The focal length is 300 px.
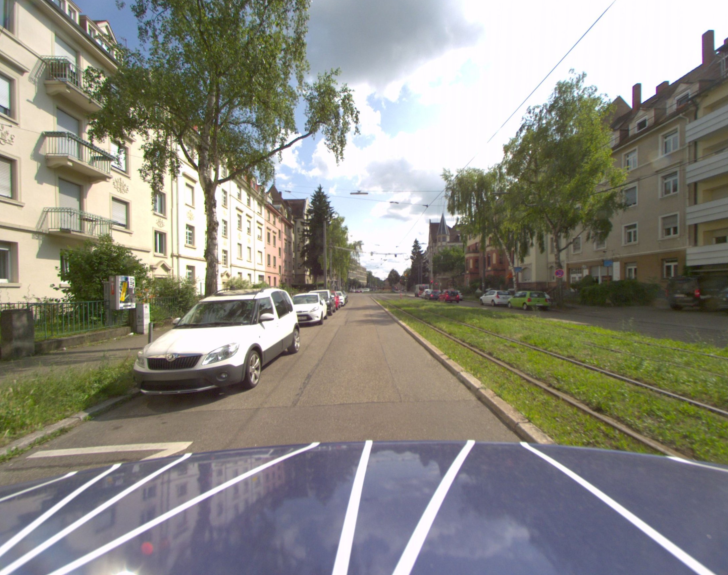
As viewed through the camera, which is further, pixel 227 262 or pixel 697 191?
pixel 227 262

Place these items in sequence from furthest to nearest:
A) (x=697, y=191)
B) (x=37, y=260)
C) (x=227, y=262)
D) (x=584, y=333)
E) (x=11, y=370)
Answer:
1. (x=227, y=262)
2. (x=697, y=191)
3. (x=37, y=260)
4. (x=584, y=333)
5. (x=11, y=370)

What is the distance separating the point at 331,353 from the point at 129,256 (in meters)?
8.22

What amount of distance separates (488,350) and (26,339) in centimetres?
1062

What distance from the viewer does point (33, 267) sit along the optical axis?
41.4 ft

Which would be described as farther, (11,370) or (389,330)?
(389,330)

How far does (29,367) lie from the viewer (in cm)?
656

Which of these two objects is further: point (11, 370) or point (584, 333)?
point (584, 333)

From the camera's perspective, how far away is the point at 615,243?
90.1 feet

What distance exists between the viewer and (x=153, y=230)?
19976mm

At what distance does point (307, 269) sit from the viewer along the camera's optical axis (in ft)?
191

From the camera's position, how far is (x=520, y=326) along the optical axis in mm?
11934

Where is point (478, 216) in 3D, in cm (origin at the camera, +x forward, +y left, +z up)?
(2756, -1045, 653)

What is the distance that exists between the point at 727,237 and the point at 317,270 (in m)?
51.1

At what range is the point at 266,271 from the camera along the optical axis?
42471mm

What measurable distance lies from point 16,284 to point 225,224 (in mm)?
19882

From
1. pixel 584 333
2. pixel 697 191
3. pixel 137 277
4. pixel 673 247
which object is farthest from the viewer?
pixel 673 247

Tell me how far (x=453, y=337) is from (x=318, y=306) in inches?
253

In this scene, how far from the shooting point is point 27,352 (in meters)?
6.86

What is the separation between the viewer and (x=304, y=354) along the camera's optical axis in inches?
308

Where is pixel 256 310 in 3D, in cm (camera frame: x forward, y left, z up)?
(564, 200, -43)

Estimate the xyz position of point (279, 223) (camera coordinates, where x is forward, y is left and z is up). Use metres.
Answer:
(50.14, 13.92, 10.59)

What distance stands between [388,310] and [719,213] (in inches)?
852
